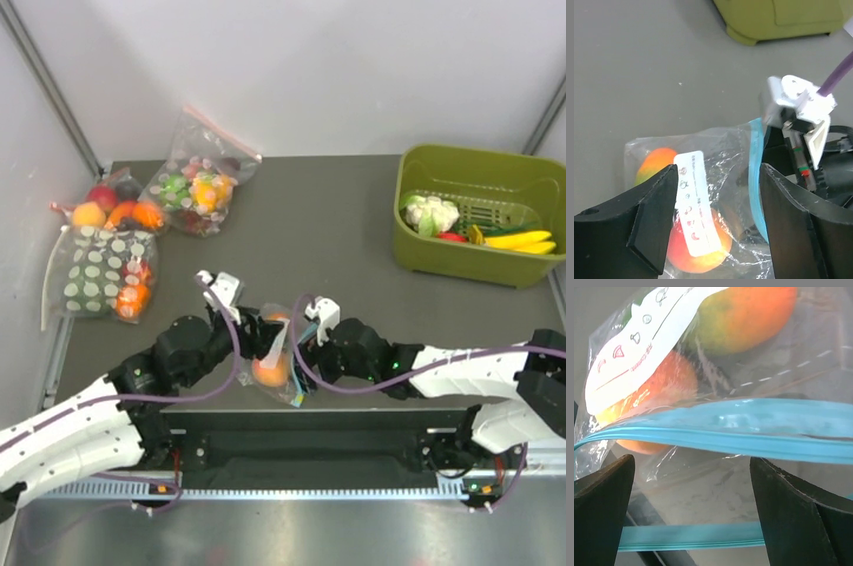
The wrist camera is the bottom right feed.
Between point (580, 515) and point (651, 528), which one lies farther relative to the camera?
point (651, 528)

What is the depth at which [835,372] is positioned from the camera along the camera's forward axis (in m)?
0.166

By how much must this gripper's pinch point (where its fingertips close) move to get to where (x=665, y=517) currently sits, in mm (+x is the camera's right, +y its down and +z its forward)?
(-29, 60, 51)

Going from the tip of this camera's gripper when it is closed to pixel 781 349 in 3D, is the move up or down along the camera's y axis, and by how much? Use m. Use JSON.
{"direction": "up", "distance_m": 0.081}

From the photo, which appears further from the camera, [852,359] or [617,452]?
[617,452]

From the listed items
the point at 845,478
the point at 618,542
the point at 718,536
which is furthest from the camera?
the point at 718,536

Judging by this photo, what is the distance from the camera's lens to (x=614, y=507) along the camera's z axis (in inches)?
4.25

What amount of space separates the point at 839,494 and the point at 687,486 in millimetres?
114

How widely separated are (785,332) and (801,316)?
15 mm

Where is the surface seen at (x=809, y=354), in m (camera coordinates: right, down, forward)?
(0.070, -0.053, 0.172)

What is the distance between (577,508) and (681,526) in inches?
5.32

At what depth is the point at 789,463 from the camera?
17.1cm

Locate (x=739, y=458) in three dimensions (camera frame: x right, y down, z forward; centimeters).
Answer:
(2.0, 2.5, 18.3)

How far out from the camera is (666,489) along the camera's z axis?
7.86 inches

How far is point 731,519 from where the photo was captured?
182 mm

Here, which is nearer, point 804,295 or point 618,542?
point 618,542

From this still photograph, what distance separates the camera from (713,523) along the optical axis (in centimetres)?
18.6

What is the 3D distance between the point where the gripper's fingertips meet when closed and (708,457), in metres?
0.043

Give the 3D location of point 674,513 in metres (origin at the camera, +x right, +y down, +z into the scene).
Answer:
(-0.034, 0.076, 0.197)

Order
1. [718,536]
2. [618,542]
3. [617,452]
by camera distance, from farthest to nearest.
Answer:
[617,452], [718,536], [618,542]

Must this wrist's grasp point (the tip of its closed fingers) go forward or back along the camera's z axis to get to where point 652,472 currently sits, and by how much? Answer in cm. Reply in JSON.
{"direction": "forward", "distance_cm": 5.6}

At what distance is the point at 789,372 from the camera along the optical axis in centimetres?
17.7

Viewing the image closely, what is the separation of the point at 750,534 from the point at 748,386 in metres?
0.116

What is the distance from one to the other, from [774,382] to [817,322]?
0.052 meters

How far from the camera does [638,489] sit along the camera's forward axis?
0.208 m

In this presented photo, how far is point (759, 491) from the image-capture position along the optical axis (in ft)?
0.429

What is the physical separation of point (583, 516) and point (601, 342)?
20.4cm
